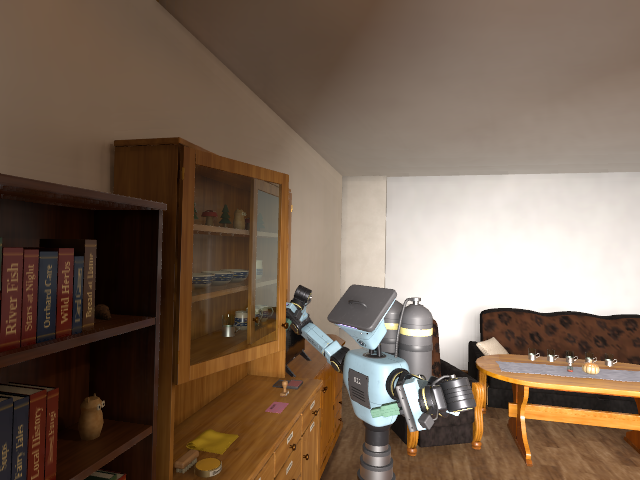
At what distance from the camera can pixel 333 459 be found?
10.259 feet

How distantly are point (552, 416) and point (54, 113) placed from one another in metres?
3.87

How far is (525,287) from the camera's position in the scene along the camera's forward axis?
5049mm

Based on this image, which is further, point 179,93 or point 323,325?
point 323,325

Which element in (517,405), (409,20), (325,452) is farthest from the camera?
(517,405)

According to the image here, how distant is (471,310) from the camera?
5.19 meters

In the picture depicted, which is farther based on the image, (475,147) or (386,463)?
(475,147)

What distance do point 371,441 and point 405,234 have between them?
3882mm

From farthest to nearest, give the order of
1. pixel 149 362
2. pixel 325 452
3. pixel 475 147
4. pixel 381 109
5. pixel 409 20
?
pixel 475 147, pixel 325 452, pixel 381 109, pixel 409 20, pixel 149 362

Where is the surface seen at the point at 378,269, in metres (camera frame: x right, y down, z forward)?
(0.756, 0.381, 5.350)

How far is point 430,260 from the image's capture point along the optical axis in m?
5.32

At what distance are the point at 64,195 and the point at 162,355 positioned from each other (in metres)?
0.63

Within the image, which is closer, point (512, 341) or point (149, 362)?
point (149, 362)

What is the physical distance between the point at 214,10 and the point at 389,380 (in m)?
1.64

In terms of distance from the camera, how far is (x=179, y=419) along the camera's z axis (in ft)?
5.82

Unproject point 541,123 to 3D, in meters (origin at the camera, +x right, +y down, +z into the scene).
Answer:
(1.641, -0.863, 3.068)

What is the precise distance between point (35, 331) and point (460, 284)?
16.303 feet

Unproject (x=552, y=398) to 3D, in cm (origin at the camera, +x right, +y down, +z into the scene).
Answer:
(223.0, 152.0, 397.2)

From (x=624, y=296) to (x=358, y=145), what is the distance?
11.984ft

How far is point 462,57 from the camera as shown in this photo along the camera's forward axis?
2.04 m

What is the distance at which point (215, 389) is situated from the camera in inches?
82.08

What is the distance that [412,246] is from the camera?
17.639 feet

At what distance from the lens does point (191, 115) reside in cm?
188.0
